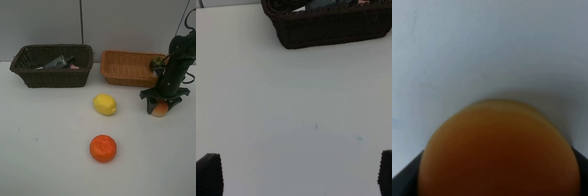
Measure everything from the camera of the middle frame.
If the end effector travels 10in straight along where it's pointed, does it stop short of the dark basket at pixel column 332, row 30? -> Yes.
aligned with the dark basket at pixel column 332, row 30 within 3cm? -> No.
